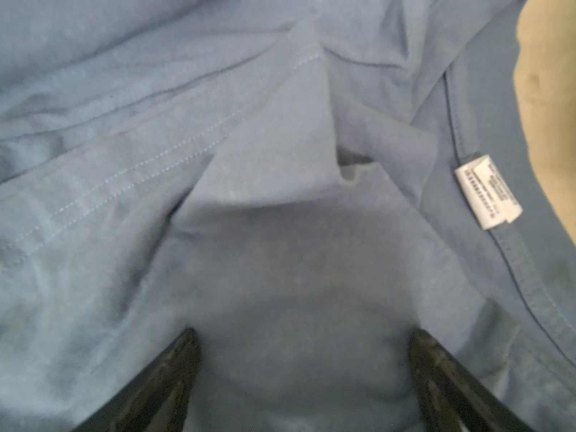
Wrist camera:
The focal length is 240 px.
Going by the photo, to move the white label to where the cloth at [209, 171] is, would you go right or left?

left

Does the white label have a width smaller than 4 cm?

yes

